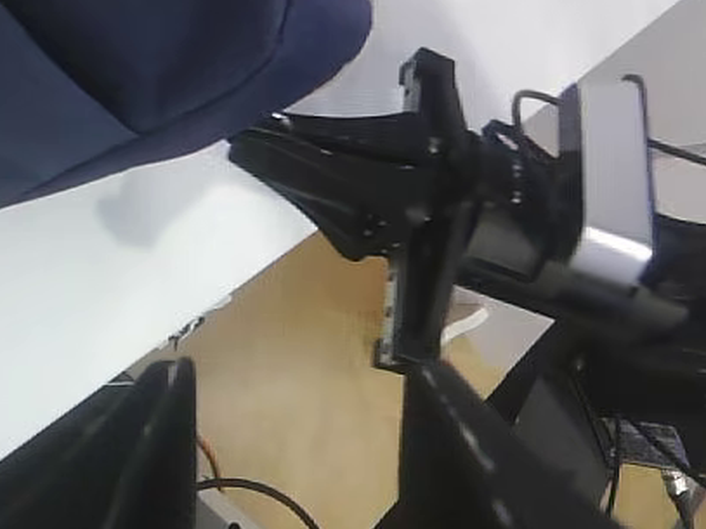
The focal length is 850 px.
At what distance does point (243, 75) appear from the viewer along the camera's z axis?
0.670ft

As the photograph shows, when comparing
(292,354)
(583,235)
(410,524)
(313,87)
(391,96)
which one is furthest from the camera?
(292,354)

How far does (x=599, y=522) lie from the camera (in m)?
0.082

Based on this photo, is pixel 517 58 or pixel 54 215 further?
pixel 517 58

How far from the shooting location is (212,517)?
2.748ft

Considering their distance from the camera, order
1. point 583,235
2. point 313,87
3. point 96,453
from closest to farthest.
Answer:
point 96,453 < point 313,87 < point 583,235

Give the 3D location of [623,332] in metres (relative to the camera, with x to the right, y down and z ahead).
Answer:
(0.101, 0.025, 0.334)

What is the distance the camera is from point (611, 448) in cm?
60.9

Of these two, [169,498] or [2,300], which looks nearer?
[169,498]

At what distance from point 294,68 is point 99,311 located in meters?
0.193

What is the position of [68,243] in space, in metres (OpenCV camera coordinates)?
(-0.118, -0.008, 0.347)

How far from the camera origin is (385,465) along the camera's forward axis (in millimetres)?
1563

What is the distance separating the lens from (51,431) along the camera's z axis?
1.126ft

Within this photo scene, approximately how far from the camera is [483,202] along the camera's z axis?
299mm

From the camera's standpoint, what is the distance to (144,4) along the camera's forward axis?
0.201m

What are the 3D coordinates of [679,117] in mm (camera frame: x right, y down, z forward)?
(345, -158, 931)

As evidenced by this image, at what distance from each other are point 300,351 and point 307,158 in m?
1.137

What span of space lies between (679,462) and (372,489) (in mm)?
1005

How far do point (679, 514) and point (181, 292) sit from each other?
46.0 cm

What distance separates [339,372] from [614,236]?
47.67 inches

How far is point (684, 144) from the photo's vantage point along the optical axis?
0.951 m

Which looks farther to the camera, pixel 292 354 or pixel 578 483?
pixel 292 354

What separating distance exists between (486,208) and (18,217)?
0.183m
